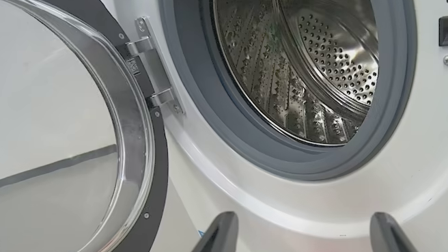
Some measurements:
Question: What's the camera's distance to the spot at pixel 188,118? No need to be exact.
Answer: 62 centimeters

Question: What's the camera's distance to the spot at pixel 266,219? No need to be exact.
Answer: 54 centimeters

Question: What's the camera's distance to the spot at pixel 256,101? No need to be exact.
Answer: 63 centimeters

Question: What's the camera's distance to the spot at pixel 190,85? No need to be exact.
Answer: 57 centimeters

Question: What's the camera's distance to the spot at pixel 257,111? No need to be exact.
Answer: 62 centimeters

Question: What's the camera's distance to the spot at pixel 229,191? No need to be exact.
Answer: 60 centimeters

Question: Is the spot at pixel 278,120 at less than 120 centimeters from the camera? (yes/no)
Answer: yes

